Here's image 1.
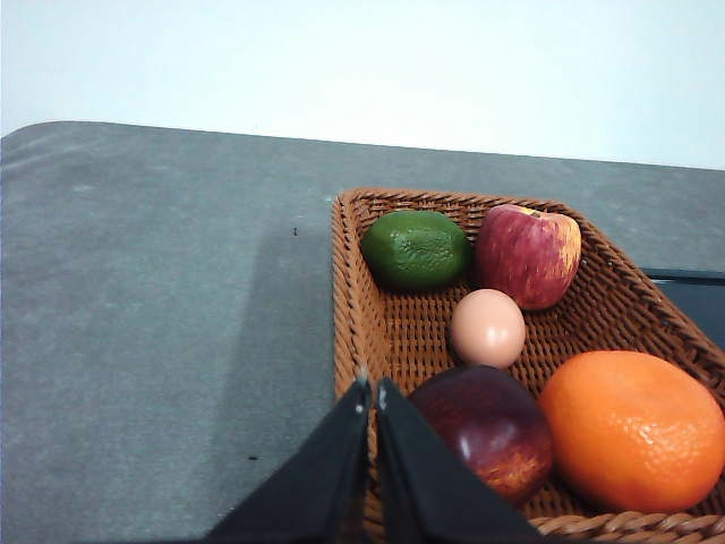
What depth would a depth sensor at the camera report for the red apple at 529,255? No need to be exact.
approx. 13 inches
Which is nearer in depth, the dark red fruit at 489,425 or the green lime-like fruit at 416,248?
the dark red fruit
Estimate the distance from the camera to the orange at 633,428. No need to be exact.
approx. 8 inches
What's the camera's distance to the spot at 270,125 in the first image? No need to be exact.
approx. 28 inches
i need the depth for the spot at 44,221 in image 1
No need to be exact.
approx. 17 inches
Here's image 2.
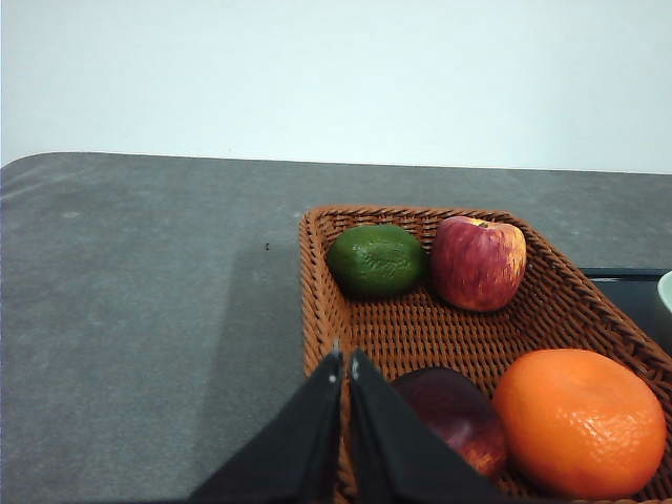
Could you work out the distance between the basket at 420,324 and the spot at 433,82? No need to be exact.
approx. 18 inches
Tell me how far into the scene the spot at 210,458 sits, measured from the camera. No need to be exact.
approx. 10 inches
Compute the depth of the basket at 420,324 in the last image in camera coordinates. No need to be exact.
approx. 14 inches
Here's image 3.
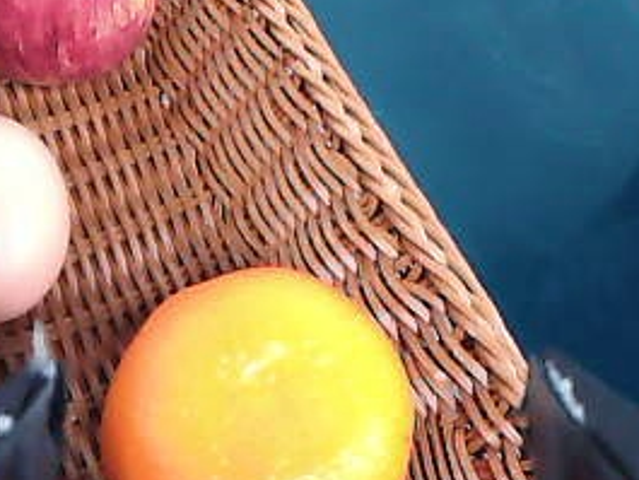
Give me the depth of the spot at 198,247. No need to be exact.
approx. 13 inches
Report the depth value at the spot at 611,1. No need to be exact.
approx. 17 inches
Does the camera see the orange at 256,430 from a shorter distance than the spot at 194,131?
yes
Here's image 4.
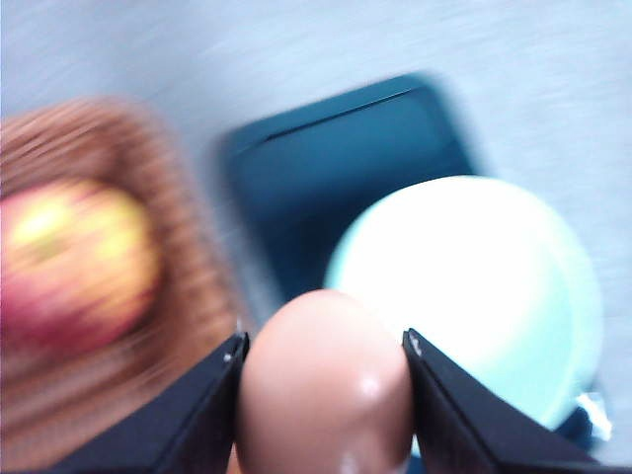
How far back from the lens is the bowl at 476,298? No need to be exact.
approx. 11 inches
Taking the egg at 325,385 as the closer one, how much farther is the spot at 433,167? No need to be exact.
approx. 8 inches
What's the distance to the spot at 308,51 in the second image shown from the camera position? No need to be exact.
approx. 26 inches
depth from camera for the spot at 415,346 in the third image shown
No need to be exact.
approx. 12 inches
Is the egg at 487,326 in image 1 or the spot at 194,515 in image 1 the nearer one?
the spot at 194,515 in image 1
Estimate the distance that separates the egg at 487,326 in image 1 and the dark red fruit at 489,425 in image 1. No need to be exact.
approx. 4 inches
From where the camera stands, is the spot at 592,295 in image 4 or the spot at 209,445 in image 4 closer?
the spot at 209,445 in image 4
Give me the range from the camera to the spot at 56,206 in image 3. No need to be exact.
approx. 12 inches
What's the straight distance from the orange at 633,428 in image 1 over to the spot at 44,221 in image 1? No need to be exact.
approx. 18 inches
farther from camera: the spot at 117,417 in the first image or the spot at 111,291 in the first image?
the spot at 111,291 in the first image
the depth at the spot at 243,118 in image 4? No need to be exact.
approx. 12 inches
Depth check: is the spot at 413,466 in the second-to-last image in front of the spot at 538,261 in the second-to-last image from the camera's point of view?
yes
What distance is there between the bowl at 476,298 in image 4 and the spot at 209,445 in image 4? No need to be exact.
approx. 9 inches
